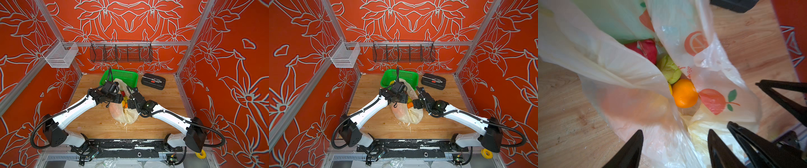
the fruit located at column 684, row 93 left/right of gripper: right
